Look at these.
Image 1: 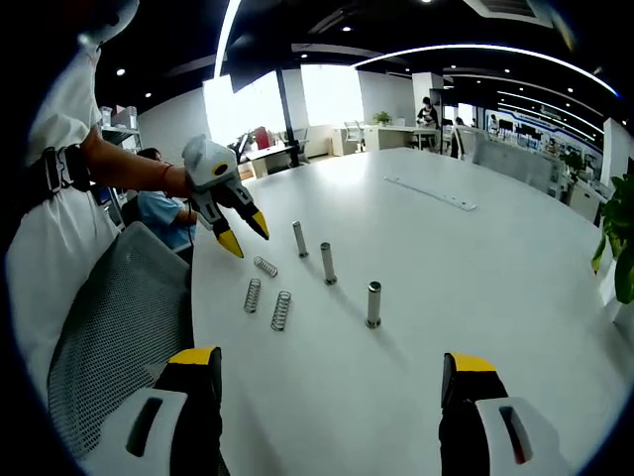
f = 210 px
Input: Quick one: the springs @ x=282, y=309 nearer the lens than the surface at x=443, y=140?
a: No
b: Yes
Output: b
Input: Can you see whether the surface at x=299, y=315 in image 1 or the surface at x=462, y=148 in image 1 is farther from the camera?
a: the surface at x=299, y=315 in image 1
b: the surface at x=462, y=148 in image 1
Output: b
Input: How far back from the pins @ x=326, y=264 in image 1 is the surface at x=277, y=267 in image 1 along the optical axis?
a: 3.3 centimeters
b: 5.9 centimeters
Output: b
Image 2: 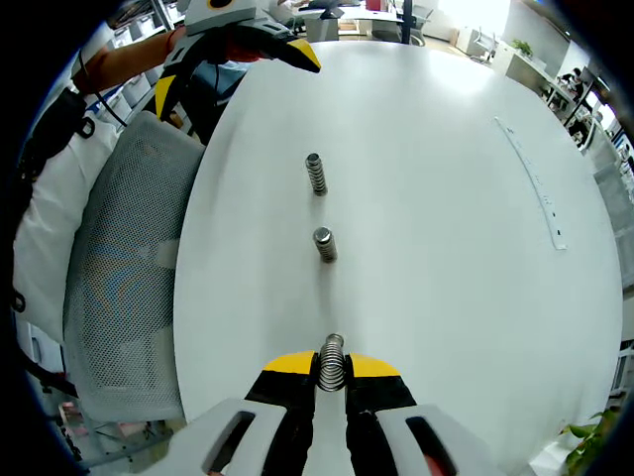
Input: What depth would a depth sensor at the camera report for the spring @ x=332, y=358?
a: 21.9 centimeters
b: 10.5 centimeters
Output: b
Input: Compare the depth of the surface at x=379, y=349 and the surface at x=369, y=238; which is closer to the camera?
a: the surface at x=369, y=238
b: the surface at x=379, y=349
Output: b
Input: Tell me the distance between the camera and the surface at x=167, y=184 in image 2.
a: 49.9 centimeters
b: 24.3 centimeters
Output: b
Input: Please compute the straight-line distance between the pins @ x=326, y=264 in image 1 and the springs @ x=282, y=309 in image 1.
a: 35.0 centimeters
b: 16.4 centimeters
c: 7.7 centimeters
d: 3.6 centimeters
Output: c
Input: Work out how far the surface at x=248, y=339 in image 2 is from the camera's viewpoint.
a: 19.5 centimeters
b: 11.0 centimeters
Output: a
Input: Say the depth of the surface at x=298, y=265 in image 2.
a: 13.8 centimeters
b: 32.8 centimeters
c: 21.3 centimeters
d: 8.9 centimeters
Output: c
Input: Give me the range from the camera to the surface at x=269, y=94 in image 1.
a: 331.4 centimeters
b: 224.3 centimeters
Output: a
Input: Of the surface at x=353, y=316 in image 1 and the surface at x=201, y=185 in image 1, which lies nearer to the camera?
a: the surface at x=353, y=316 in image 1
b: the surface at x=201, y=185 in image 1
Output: a
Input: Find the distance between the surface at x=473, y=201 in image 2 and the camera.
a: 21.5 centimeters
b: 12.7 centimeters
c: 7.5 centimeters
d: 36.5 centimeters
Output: a
